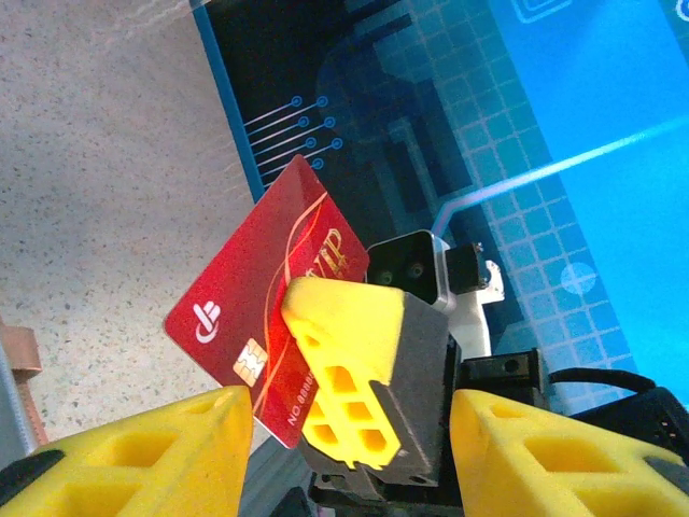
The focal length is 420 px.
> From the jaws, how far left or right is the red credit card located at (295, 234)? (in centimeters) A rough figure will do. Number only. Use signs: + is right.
-2
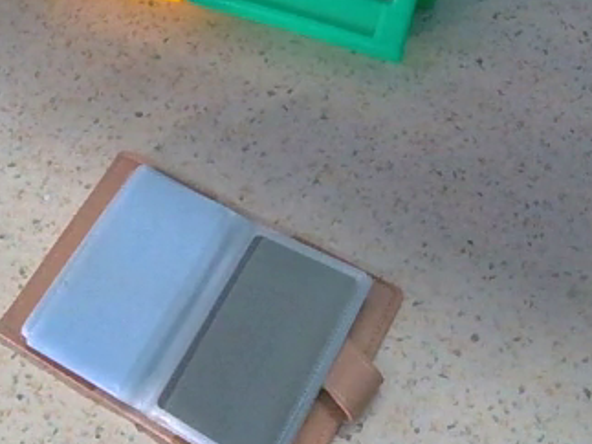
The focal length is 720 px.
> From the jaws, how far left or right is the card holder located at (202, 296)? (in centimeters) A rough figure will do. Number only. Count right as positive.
-6
